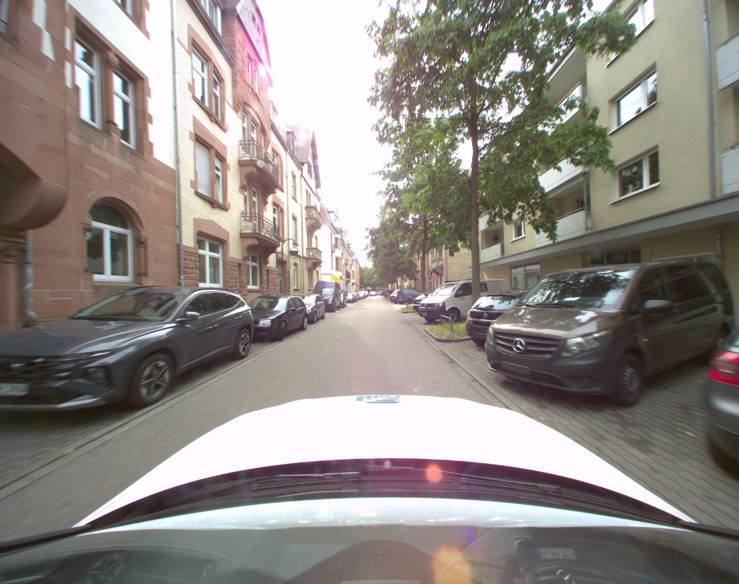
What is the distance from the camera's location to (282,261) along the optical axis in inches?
773

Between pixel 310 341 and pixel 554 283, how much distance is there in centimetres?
670

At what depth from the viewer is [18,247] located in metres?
4.95

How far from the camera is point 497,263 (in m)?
18.8

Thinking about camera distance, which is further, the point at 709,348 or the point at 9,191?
the point at 9,191

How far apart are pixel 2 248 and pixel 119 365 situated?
3.84 metres

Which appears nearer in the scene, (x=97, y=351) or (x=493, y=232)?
(x=97, y=351)

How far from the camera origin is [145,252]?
26.1 ft

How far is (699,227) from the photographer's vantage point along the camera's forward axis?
27.2 ft

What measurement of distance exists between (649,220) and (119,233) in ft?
50.7

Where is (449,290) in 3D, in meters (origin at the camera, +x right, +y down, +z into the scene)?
(3.88, 0.02, 14.41)

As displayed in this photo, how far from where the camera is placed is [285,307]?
421 inches

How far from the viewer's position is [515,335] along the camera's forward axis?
13.6 feet

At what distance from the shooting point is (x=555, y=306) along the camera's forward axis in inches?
171

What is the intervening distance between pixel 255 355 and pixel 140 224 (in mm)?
5178

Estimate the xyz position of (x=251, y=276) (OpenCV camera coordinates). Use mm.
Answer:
(-6723, -744, 15030)

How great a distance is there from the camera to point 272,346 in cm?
797

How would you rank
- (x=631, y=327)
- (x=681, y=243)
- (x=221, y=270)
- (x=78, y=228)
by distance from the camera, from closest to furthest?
1. (x=631, y=327)
2. (x=78, y=228)
3. (x=681, y=243)
4. (x=221, y=270)

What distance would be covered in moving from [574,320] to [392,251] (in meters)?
43.3

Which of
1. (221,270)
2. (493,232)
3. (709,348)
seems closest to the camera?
(709,348)

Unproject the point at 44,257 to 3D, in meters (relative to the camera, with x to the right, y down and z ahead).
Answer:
(-6.58, -0.66, 5.51)

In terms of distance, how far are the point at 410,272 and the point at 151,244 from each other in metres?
42.0
